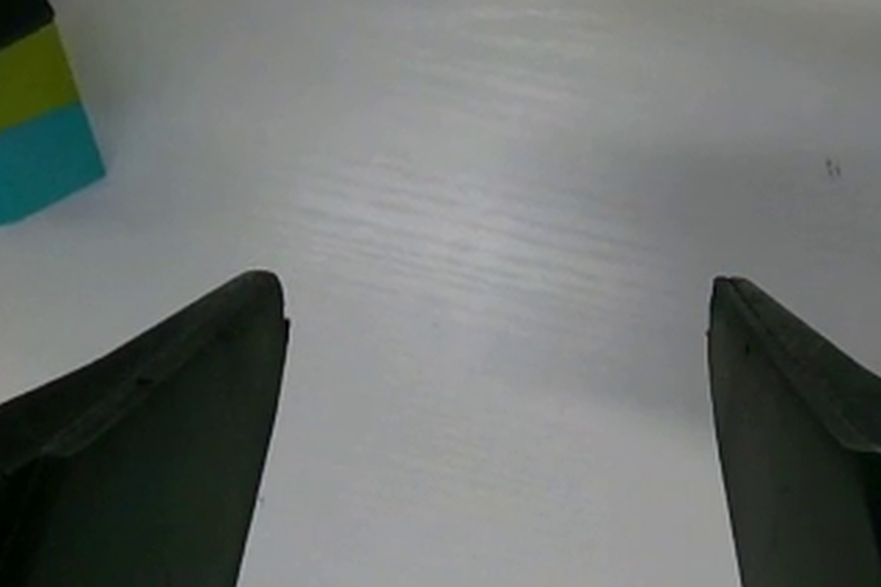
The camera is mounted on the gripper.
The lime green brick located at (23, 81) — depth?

22.8 cm

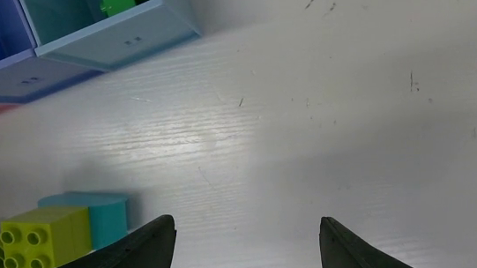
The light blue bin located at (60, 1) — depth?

20.8 cm

